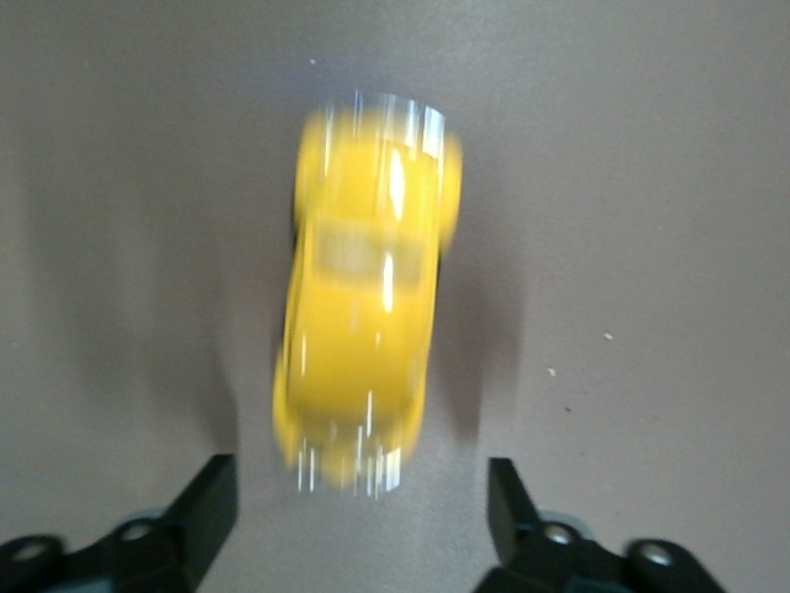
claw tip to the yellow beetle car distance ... 2.8 in.
